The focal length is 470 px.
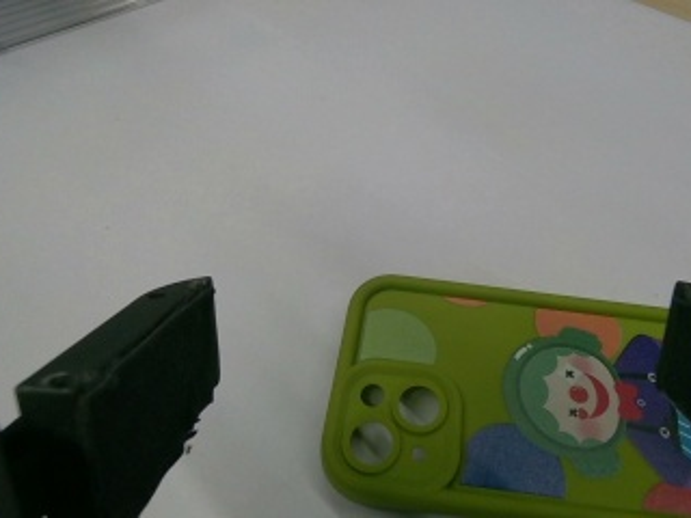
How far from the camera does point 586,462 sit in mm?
130

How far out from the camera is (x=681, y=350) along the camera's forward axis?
0.080 metres

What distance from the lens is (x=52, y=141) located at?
0.802 feet

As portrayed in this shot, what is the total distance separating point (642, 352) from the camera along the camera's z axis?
0.149 meters

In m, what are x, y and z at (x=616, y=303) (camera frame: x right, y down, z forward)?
(0.098, 0.016, 0.161)

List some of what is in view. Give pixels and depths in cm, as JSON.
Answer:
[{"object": "green phone case", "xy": [517, 411], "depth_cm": 14.0}]

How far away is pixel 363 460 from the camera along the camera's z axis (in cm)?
13.5

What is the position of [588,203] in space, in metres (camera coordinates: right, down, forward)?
(0.110, -0.025, 0.203)

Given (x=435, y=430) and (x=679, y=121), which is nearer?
(x=435, y=430)

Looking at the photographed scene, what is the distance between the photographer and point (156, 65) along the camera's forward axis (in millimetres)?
283

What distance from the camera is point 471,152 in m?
0.227

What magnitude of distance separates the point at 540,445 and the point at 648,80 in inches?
9.39

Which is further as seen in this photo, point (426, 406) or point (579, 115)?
point (579, 115)

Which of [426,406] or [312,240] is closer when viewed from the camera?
[426,406]

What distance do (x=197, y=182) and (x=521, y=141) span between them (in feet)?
0.520

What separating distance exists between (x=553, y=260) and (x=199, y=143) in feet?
0.575

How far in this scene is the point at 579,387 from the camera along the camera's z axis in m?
0.143

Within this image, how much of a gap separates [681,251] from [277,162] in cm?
18.4
